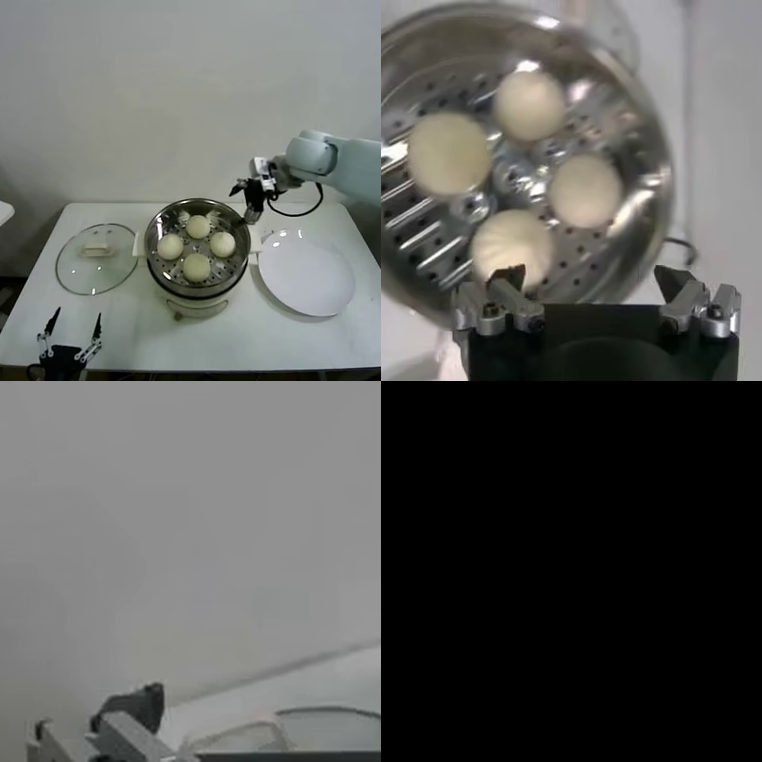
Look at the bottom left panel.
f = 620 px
Query: Could you estimate how far the spot at x=253, y=383 is from the camera? Use inches. Use a full sentence.
Result: From the look of it, the spot at x=253, y=383 is 27.8 inches from the camera.
Query: camera to the spot at x=14, y=442 distance pls
Use inches. Use a full sentence.
Result: The distance between the lens and the spot at x=14, y=442 is 29.2 inches.
Query: Along the viewing direction, how far away is the spot at x=65, y=468? Use inches. Use a full sentence.
Result: From the lens, the spot at x=65, y=468 is about 29.3 inches away.
Query: What distance is the spot at x=149, y=430 from the camera at? Use inches. Use a full sentence.
Result: The spot at x=149, y=430 has a depth from the camera of 28.6 inches.
